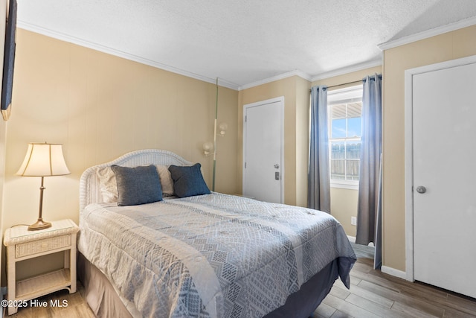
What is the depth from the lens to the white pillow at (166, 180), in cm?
288.9
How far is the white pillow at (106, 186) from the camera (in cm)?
254.5
